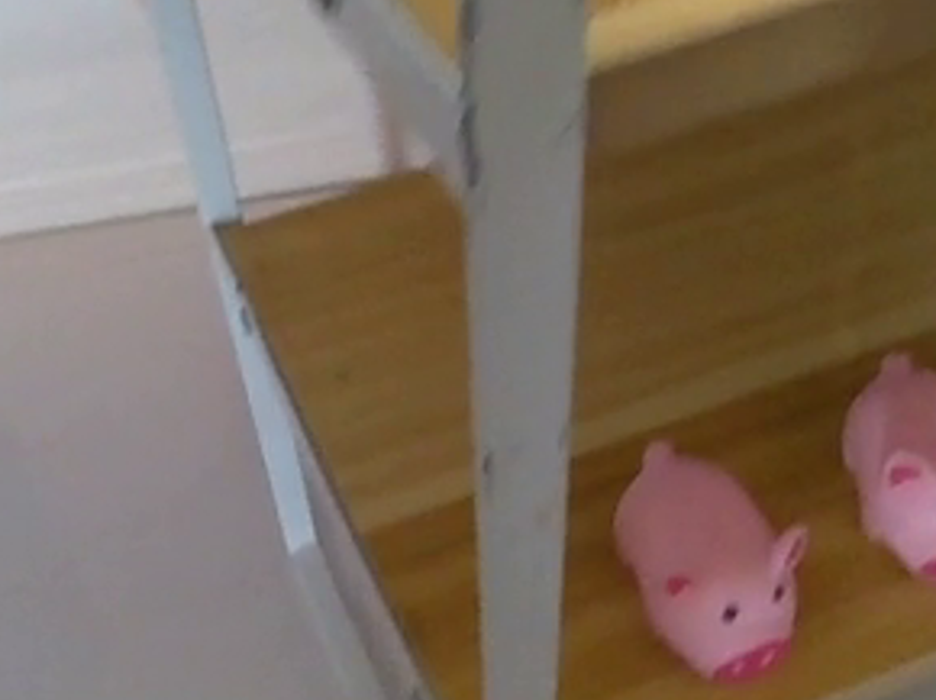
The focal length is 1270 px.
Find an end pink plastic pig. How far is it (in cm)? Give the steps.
Position in the image: (698, 546)
Opposite edges: (613, 519), (793, 615)
Size in the image = √((793 - 613)² + (615 - 519)²) = 204 px
Actual size ≈ 4.1 cm
Distance = focal length · actual size / size in the image = 1270 · 4.1 / 204 = 25.5 cm
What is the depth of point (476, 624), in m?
0.278
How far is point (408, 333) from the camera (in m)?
0.336
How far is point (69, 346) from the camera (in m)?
0.571
